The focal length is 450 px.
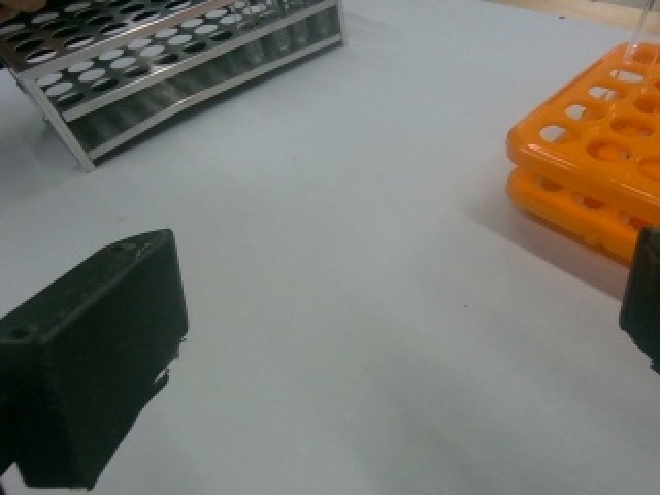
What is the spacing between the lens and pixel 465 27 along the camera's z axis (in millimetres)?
393

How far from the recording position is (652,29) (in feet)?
0.662

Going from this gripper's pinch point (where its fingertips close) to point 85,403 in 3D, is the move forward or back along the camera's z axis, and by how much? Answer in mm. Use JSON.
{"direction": "back", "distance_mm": 47}

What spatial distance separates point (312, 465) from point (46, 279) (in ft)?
0.609

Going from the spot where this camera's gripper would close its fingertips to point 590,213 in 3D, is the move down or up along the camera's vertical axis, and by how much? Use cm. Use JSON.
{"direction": "up", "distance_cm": 2.4}

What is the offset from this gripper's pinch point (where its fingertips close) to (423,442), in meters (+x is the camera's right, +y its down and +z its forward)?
(0.015, 0.062, 0.048)

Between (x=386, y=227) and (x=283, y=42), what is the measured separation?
0.730 feet

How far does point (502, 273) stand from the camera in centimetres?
20.4

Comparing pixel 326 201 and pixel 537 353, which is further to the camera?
pixel 326 201

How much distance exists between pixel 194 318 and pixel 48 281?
0.097m

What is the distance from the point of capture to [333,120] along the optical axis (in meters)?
0.319

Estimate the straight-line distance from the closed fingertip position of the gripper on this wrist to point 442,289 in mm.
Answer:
99

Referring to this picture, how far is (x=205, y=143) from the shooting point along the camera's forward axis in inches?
12.85

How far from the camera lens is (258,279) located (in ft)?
0.748

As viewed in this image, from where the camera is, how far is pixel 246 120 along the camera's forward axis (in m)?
0.338

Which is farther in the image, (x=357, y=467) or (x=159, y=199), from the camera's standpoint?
(x=159, y=199)

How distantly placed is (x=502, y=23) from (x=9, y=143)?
0.423 metres

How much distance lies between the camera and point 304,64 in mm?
389

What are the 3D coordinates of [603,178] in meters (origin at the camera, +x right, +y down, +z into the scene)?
(0.112, -0.028, 0.173)

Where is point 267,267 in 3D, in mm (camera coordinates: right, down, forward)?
(-32, 10, 233)

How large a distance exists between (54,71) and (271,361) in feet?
0.754

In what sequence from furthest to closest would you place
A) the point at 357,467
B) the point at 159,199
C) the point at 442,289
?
the point at 159,199
the point at 442,289
the point at 357,467

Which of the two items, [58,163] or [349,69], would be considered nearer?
[58,163]

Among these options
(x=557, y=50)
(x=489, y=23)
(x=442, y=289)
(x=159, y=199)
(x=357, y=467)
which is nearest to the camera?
(x=357, y=467)

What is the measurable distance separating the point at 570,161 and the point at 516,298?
0.208 feet

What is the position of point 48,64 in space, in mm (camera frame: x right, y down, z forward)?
(-168, -110, 283)

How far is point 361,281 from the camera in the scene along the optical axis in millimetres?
215
